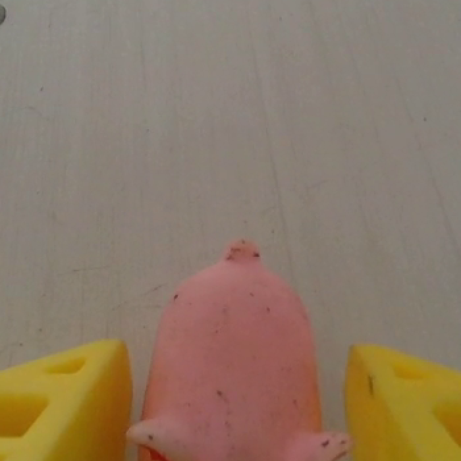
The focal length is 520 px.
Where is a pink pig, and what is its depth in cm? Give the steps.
Pixel: (231, 385)
Edge pixels: (131, 428), (316, 367)
Span in pixels = √((316 − 131)² + (428 − 367)²) = 195 px
Physical span ≈ 3.1 cm
Distance = focal length × physical span ÷ span in pixels = 520 × 3.1 ÷ 195 = 8.3 cm
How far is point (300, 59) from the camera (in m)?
0.15
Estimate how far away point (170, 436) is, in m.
0.07
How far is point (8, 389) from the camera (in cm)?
7.2
